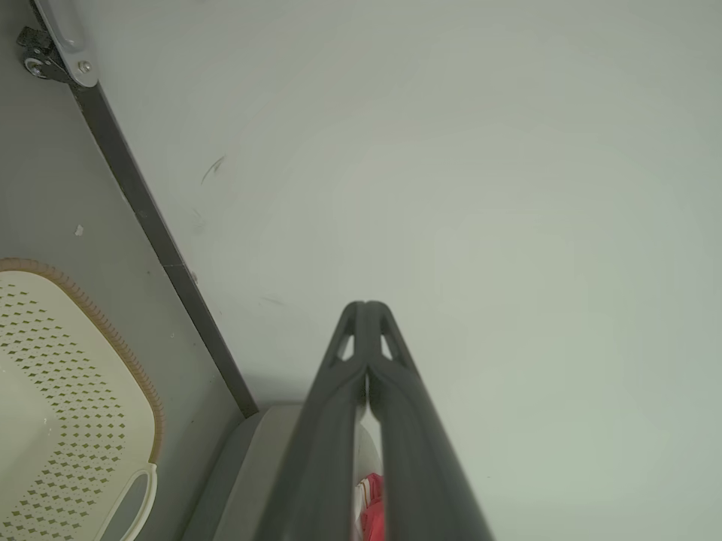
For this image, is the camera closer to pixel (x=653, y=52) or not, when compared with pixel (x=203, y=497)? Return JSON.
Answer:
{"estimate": true}
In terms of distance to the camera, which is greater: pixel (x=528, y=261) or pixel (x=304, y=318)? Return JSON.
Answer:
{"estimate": "pixel (x=304, y=318)"}
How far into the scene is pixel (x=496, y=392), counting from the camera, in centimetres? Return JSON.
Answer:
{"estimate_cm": 73.6}
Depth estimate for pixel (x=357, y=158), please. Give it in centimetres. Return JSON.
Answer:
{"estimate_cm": 52.5}
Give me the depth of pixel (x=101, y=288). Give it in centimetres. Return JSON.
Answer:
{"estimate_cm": 54.5}
